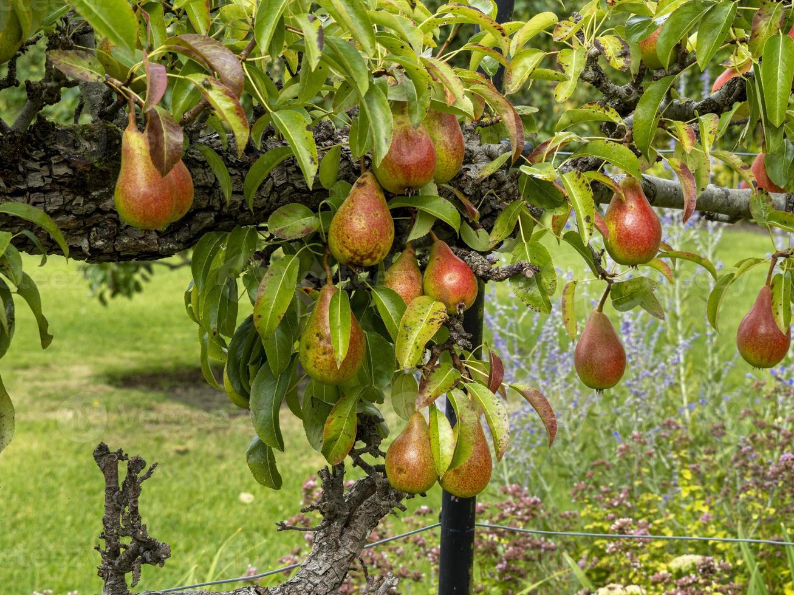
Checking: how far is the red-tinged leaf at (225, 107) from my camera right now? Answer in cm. 88.7 cm.
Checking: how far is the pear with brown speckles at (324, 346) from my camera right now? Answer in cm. 103.4 cm.
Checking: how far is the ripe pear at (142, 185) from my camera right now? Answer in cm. 93.9 cm.
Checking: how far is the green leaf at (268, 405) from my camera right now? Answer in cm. 112.9 cm.
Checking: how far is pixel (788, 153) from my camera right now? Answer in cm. 134.3 cm.
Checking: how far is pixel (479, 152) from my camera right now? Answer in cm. 121.5 cm.
